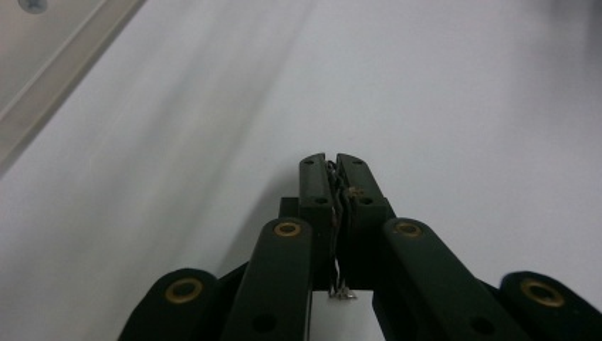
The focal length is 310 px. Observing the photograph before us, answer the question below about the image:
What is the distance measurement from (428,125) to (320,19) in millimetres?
70

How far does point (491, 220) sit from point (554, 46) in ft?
0.368

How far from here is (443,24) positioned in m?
0.156

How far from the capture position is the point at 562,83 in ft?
0.508

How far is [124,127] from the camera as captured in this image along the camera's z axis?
11.1 centimetres

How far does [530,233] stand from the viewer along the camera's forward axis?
0.405 feet

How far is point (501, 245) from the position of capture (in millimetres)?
120

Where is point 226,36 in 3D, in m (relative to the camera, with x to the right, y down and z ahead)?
(-0.032, -0.058, 0.132)

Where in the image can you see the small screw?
[341, 291]

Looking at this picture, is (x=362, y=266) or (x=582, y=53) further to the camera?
(x=582, y=53)

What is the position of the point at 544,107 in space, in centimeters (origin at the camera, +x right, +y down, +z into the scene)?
(11.8, -3.1, 14.8)

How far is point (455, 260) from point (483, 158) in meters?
0.089

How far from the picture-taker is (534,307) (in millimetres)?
52

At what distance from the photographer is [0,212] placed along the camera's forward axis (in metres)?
0.096

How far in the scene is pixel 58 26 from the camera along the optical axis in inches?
4.75

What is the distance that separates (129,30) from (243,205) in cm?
8.7

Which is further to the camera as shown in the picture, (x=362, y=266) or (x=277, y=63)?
(x=277, y=63)

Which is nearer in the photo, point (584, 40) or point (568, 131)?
point (568, 131)
